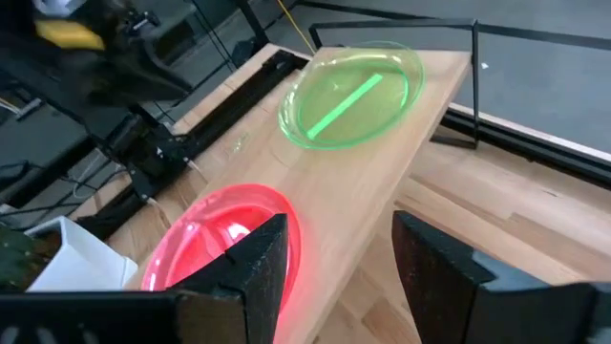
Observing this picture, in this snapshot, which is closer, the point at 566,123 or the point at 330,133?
the point at 330,133

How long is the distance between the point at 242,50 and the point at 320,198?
2843 millimetres

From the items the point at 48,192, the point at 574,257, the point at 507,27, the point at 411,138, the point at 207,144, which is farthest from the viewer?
the point at 507,27

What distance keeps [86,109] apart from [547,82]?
1.778m

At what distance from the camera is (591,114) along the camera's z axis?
4.157ft

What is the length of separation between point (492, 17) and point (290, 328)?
224.2cm

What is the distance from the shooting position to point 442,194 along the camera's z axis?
39.0 centimetres

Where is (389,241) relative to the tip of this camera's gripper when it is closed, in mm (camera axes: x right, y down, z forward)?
(85, 66, 272)

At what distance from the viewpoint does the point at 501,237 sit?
0.333 m

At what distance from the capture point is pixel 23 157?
872 millimetres

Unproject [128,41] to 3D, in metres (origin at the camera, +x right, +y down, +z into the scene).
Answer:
(-0.218, -0.156, 0.364)

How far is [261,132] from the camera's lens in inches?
14.28

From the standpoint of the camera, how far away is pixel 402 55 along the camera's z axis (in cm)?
33.9

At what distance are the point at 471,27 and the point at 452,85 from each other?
0.175 ft

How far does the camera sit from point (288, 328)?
0.710 feet

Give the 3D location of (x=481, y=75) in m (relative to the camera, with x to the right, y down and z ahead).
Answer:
(0.892, -0.509, 1.619)

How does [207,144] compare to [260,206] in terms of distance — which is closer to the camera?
[260,206]

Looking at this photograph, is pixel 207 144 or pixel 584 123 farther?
pixel 584 123

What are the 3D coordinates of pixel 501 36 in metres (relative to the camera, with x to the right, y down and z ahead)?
(1.069, -0.767, 1.730)

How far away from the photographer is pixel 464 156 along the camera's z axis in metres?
0.409

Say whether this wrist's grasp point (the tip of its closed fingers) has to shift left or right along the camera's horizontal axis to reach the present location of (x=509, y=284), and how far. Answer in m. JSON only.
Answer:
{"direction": "right", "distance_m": 0.027}

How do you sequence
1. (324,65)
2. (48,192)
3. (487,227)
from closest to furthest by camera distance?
(487,227) → (324,65) → (48,192)

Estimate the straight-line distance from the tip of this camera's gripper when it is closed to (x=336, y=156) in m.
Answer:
0.187

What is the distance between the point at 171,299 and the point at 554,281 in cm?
36.8

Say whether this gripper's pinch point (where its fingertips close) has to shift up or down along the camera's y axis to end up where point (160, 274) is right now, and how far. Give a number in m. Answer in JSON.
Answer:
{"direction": "down", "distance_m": 0.077}

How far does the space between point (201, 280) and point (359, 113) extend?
10.86 inches

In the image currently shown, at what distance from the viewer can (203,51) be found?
3399mm
